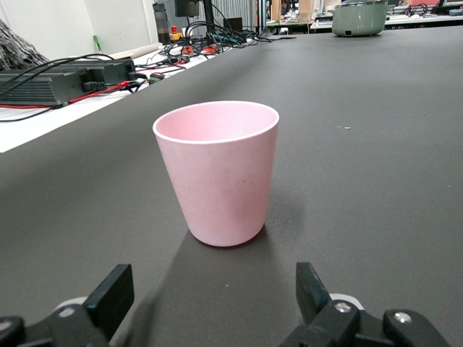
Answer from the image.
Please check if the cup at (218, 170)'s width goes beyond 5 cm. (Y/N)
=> Y.
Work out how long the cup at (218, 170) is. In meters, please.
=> 0.101 m.
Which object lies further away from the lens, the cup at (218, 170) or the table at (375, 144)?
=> The table.
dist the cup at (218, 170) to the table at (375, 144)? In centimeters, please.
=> 23.6 cm.
